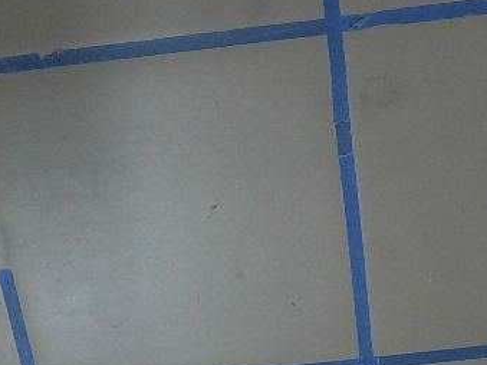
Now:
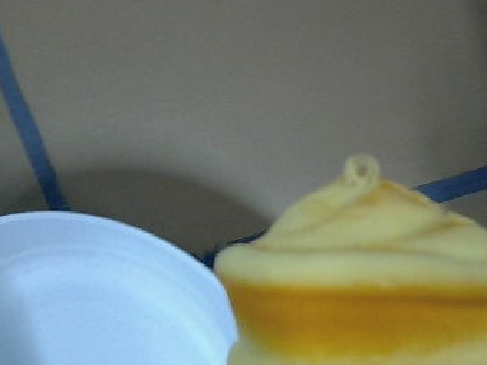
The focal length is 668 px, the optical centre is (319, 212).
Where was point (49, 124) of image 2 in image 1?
out of view
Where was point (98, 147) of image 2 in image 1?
out of view
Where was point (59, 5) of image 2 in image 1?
out of view
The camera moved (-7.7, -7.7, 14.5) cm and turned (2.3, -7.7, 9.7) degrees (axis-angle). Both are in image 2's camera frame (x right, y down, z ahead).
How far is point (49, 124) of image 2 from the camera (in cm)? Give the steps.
Match in image 1: out of view, so can't triangulate
Estimated depth ≈ 30.4 cm
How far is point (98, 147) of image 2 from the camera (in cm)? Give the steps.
Match in image 1: out of view, so can't triangulate
Estimated depth ≈ 30.4 cm
